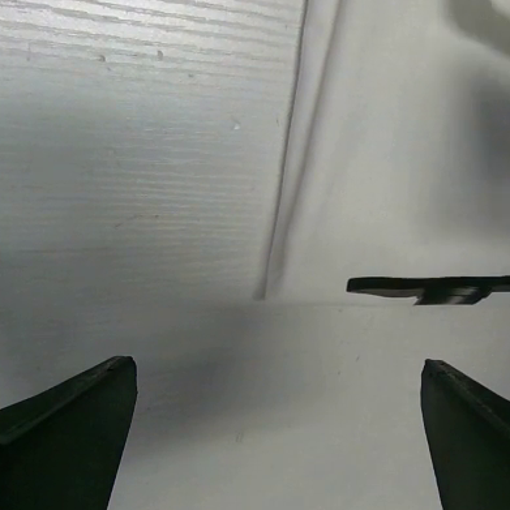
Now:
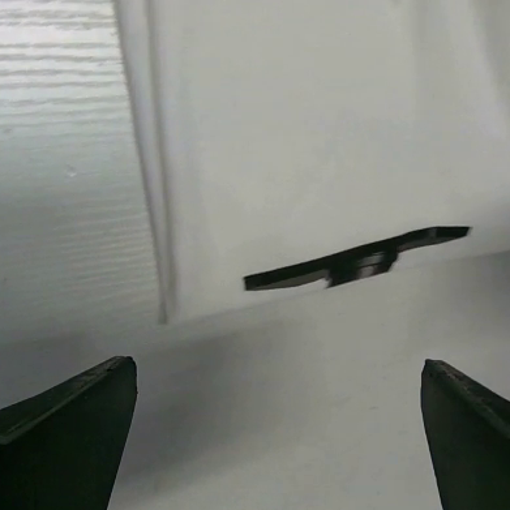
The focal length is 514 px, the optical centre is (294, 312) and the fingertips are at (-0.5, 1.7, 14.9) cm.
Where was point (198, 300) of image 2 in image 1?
[301, 287]
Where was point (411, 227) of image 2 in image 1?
out of view
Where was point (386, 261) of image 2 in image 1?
[477, 296]
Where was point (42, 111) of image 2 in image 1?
[225, 62]
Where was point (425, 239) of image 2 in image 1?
out of view
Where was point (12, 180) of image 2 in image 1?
[183, 124]
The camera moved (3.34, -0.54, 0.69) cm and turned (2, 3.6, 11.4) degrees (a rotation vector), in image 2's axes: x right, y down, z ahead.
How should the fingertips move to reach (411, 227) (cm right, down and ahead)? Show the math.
In image 1: out of view, so can't triangulate
Estimated depth ≈ 26.7 cm
Right of the camera = (x - centre x) · depth / focal length = (411 - 294) · 26.7 / 514 = 6.1 cm
Down from the camera = (y - centre y) · depth / focal length = (227 - 312) · 26.7 / 514 = -4.4 cm
From the fingertips = (right, down, depth) - fingertips = (6.1, -4.4, 26.7) - (-0.5, 1.7, 14.9) = (6.6, -6.1, 11.8) cm
Is that point where the fingertips would close? no
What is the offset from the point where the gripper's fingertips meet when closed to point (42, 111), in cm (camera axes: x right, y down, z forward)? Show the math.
In image 1: (225, 62)
Lens distortion: small
Corrected for the turn = (225, 62) rotated by (-2, -3.6, -11.4) degrees = (147, 102)
Disparity in x = 147 - 42 = 105 px
Pixels from centre = 147 - 294 = -147 px
Depth = (focal length · move right - pixels from centre · move ahead) / disparity = (514 · 3.34 - (-147) · 0.69) / 105 = (1716.76 - (-101.43)) / 105 = 1818.19 / 105 = 17.3 cm
Right of the camera ≈ -8.6 cm
Down from the camera ≈ -6.9 cm
From the fingertips = (right, down, depth) - fingertips = (-8.6, -6.9, 17.3) - (-0.5, 1.7, 14.9) = (-8.1, -8.6, 2.4) cm
Is that point where the fingertips would close? no
